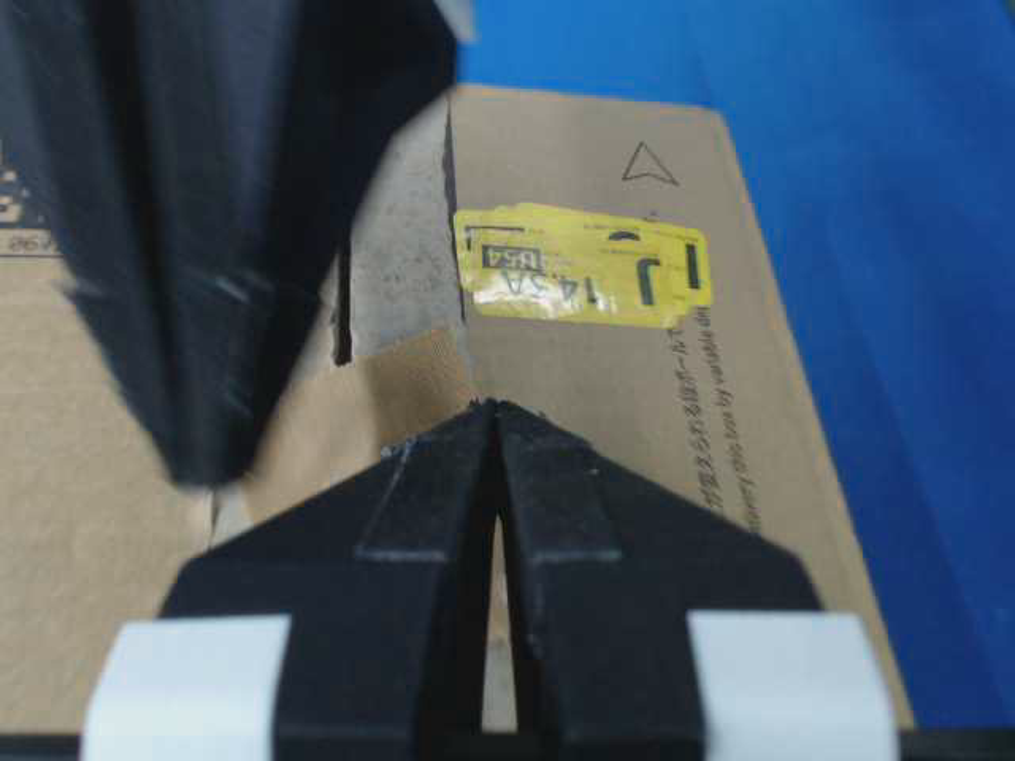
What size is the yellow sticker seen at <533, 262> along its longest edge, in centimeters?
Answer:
6 cm
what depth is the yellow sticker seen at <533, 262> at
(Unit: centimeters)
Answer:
23 cm
